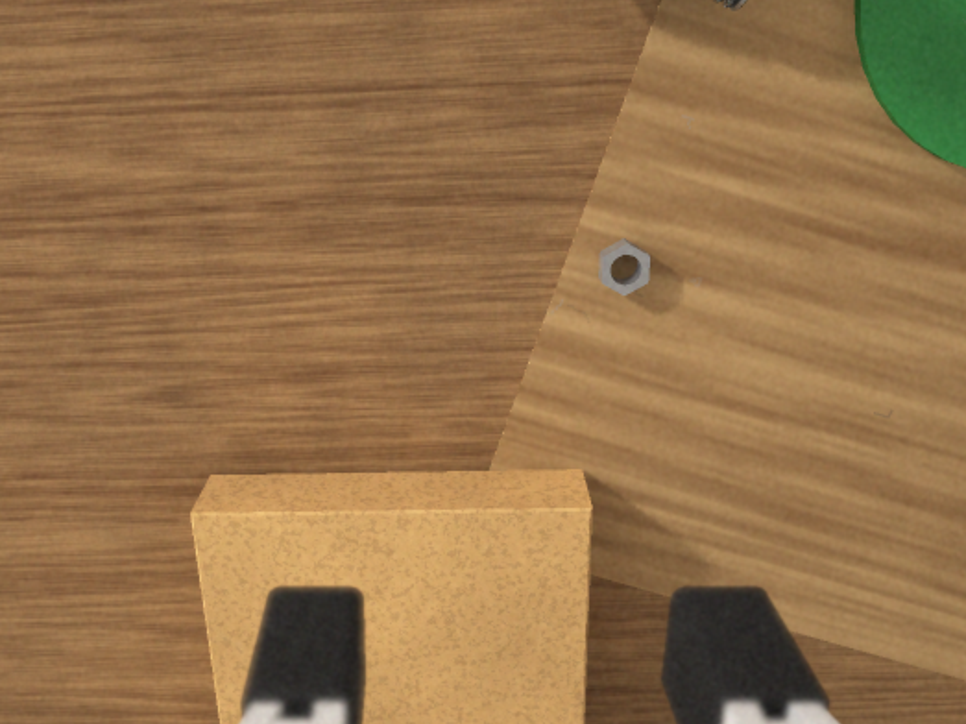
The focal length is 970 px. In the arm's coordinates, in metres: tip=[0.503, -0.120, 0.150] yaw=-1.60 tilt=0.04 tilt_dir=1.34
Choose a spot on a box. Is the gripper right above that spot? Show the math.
Box: pixel (433, 630)
Where the gripper would land: (479, 242)
Error right in the image ≈ -0.012 m
Error up in the image ≈ -0.111 m
Image right, in the arm's axes = (cos(yaw), sin(yaw)) = (cos(-1.60), sin(-1.60)) = (-0.029, -1.000)
Image up, in the arm's axes = (-sin(yaw), cos(yaw)) = (1.000, -0.029)
Move = error right × image right + error up × image up = -0.012 × (-0.029, -1.000) + (-0.111) × (1.000, -0.029) = (-0.111, 0.015) m
Goal = tip + move = (0.503, -0.120) + (-0.111, 0.015) = (0.392, -0.105) m
Length of the move = √((-0.111)² + 0.015²) = 0.112 m
Lined up (within 0.02 m)? 0.112 ≥ 0.02, so no
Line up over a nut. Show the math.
Nut: pixel (630, 281)
Where the gripper would land: (479, 242)
Error right in the image ≈ 0.041 m
Error up in the image ≈ -0.010 m
Image right, in the arm's axes = (cos(yaw), sin(yaw)) = (cos(-1.60), sin(-1.60)) = (-0.029, -1.000)
Image up, in the arm's axes = (-sin(yaw), cos(yaw)) = (1.000, -0.029)
Move = error right × image right + error up × image up = 0.041 × (-0.029, -1.000) + (-0.010) × (1.000, -0.029) = (-0.011, -0.041) m
Goal = tip + move = (0.503, -0.120) + (-0.011, -0.041) = (0.492, -0.161) m
Length of the move = √((-0.011)² + (-0.041)²) = 0.042 m
Lined up before moving (within 0.02 m)? 0.042 ≥ 0.02, so no
